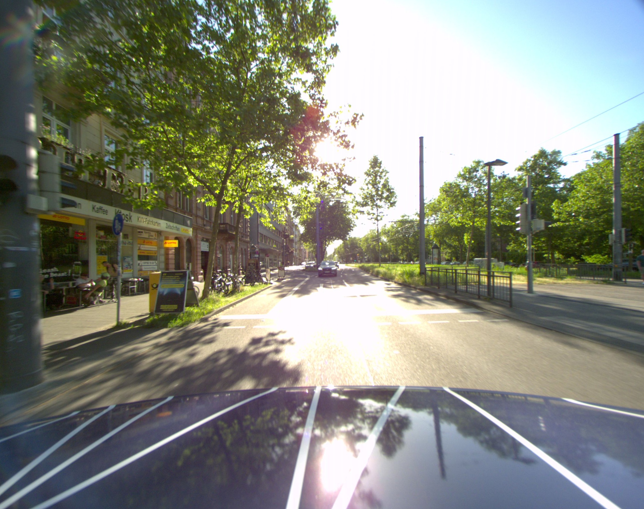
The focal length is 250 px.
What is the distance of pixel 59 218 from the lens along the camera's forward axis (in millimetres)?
3576

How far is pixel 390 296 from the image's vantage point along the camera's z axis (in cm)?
1232

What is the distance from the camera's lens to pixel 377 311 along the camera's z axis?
28.1 feet

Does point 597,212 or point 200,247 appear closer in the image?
point 200,247

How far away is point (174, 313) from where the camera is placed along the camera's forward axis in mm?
6730

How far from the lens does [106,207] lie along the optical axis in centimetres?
891

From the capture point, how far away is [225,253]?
2477cm

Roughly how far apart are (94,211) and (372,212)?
27.1 meters

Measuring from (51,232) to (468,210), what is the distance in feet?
118

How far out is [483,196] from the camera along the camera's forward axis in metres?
25.7

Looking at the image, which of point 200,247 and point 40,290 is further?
point 200,247

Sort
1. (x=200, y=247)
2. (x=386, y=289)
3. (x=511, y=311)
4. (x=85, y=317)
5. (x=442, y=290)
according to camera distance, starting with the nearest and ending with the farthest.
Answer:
(x=511, y=311) → (x=85, y=317) → (x=442, y=290) → (x=386, y=289) → (x=200, y=247)

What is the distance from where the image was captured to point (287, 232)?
6857 centimetres

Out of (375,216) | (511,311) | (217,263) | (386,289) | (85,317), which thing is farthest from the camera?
(375,216)

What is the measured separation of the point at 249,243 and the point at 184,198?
26390 millimetres

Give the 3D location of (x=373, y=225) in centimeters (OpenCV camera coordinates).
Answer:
(592, -330, 2890)

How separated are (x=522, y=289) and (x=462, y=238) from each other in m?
44.0

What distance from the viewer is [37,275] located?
8.25m

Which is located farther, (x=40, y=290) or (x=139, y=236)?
(x=139, y=236)

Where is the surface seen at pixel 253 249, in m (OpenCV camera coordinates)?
(-9.26, -0.61, 33.09)

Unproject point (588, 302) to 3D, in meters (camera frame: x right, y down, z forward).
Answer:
(9.58, 1.72, 8.94)

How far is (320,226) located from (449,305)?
34870 mm

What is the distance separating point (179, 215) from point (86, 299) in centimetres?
933
